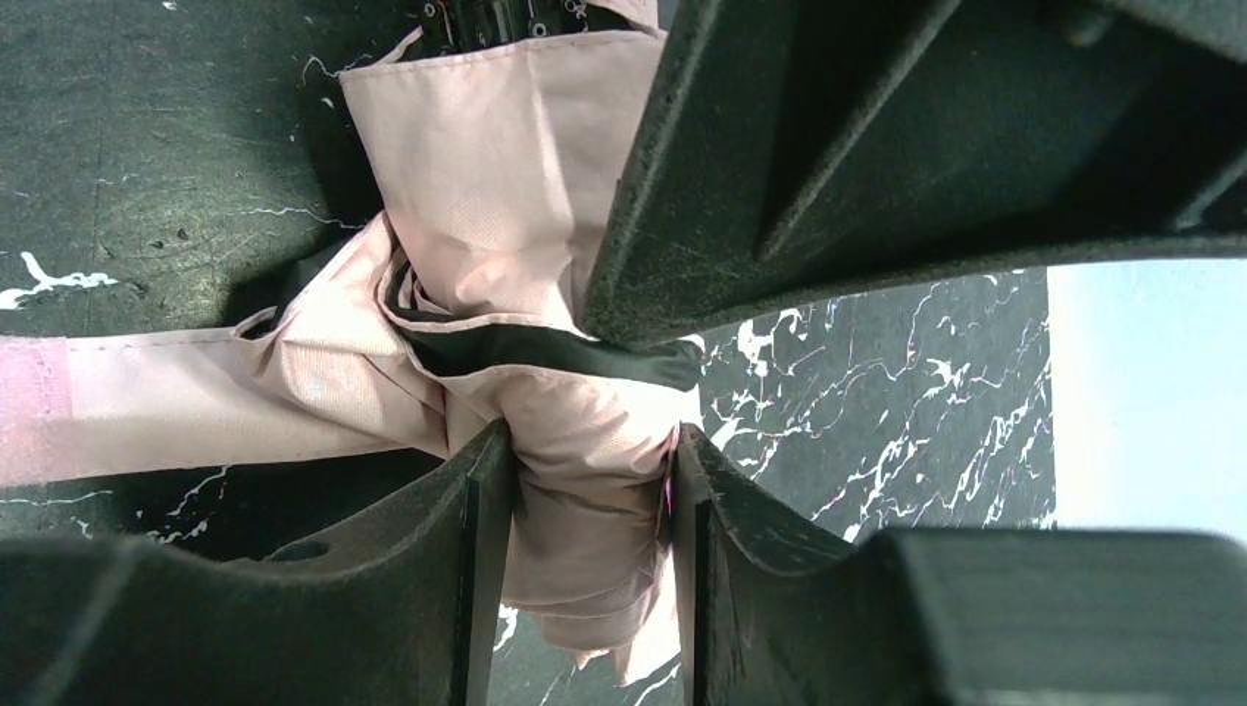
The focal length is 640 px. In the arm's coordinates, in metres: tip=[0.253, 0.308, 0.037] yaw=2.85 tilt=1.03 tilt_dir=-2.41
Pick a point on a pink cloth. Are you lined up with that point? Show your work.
Pink cloth: at (500, 125)
Where the gripper would land if lowered straight down: (520, 421)
Gap right in the image ~ -0.030 m
Gap up in the image ~ 0.062 m
Image right, in the arm's axes = (cos(yaw), sin(yaw)) = (cos(2.85), sin(2.85)) = (-0.958, 0.287)
Image up, in the arm's axes = (-sin(yaw), cos(yaw)) = (-0.287, -0.958)
Move = gap right * image right + gap up * image up = -0.030 * (-0.958, 0.287) + 0.062 * (-0.287, -0.958) = (0.011, -0.068) m
New position = tip + move = (0.253, 0.308) + (0.011, -0.068) = (0.264, 0.240) m
Length of the move = sqrt(0.011**2 + (-0.068)**2) = 0.069 m
Lined up (within 0.02 m)? 0.069 >= 0.02, so no
